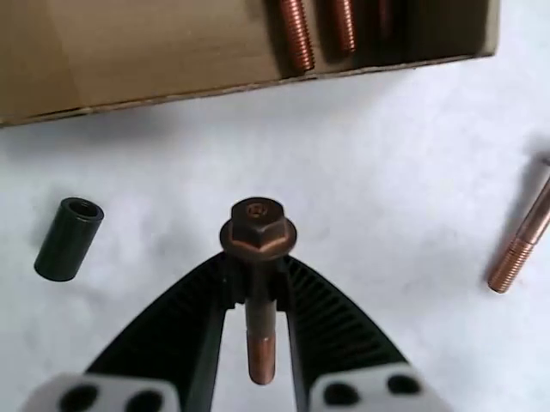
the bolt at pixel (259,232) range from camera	10.9 cm
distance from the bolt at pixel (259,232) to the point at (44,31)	12.5 cm
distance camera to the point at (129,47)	15.9 cm
